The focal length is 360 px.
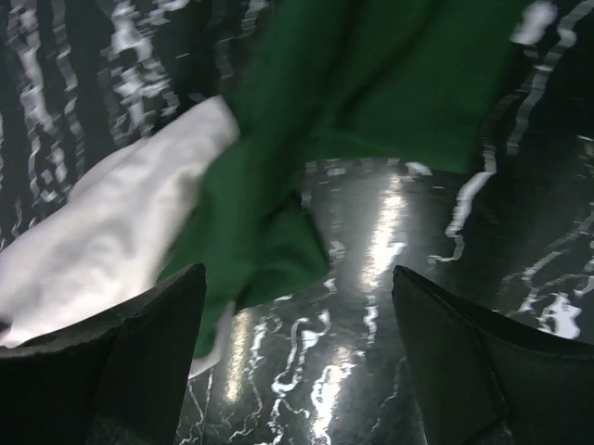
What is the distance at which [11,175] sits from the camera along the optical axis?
35.3cm

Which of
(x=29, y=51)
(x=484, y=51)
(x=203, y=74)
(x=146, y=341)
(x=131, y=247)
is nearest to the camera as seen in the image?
(x=146, y=341)

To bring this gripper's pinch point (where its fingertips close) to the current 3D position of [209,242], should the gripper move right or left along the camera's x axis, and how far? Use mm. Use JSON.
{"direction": "left", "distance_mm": 52}

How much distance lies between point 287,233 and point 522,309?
17.7 centimetres

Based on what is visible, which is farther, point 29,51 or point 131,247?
point 29,51

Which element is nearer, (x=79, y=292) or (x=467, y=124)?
(x=467, y=124)

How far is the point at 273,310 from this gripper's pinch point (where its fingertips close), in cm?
18.3

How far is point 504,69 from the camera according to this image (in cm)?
20.3

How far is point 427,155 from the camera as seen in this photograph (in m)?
0.233

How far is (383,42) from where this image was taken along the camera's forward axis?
208mm

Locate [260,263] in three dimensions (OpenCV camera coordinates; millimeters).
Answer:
(-30, 28, 273)

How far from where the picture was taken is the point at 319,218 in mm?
273

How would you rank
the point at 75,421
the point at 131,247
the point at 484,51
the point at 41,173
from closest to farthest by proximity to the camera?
the point at 75,421 < the point at 484,51 < the point at 131,247 < the point at 41,173

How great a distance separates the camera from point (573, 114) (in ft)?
0.662

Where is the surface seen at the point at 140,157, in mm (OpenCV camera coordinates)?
(-110, -48, 248)

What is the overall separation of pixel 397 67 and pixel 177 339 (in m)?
0.193

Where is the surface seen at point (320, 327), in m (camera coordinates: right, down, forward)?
(0.017, 0.088, 0.314)

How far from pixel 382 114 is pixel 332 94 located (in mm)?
36

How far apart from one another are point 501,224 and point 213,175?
18.6 cm

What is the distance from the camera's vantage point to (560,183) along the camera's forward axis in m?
0.217

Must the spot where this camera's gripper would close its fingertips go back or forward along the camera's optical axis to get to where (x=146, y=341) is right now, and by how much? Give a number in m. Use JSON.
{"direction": "back", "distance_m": 0.056}

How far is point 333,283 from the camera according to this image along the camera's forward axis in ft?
0.960

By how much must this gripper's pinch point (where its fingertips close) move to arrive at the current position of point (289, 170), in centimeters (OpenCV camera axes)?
(-0.6, -5.7, 9.3)

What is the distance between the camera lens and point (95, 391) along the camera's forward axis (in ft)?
0.231

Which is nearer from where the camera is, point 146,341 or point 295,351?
point 146,341

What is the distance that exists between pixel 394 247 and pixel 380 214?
0.027m

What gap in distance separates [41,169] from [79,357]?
34.8 centimetres
